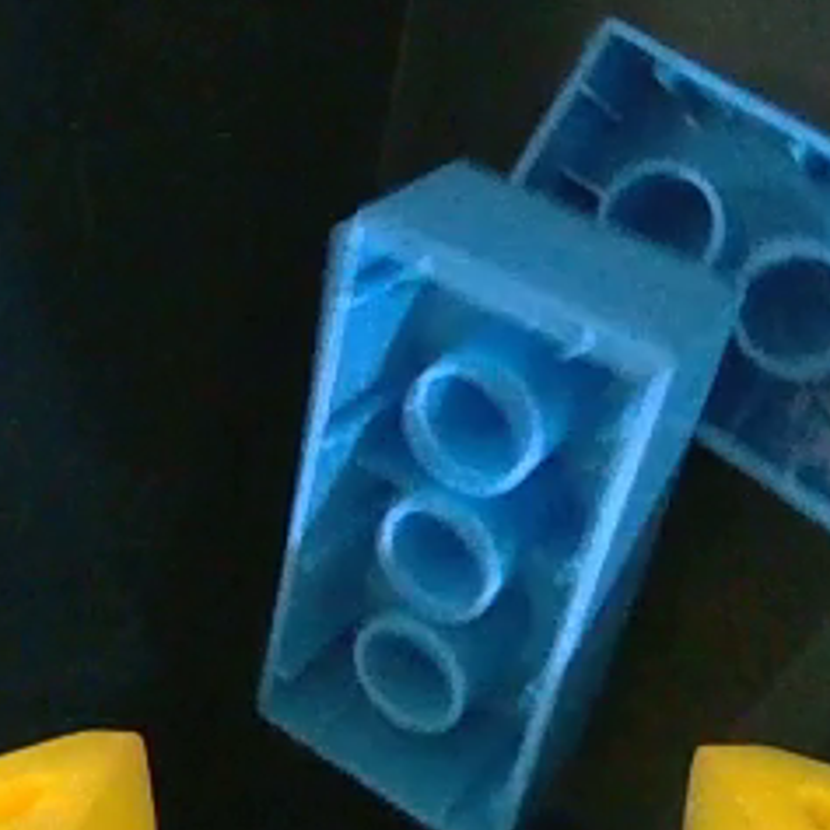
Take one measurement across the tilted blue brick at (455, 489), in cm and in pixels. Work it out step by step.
True span ≈ 6.2 cm
Endpoints: (349, 775), (561, 207)
Span in pixels = √((561 − 349)² + (775 − 207)²) = 606 px
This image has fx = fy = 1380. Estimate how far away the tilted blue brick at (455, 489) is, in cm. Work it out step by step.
Depth = focal length × true span / span in pixels = 1380 × 6.2 / 606 = 14.1 cm
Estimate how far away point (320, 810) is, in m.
0.161
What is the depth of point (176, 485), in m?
0.140
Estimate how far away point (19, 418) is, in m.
0.118
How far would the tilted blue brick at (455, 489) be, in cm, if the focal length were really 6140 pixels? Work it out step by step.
Depth = focal length × true span / span in pixels = 6140 × 6.2 / 606 = 62.8 cm
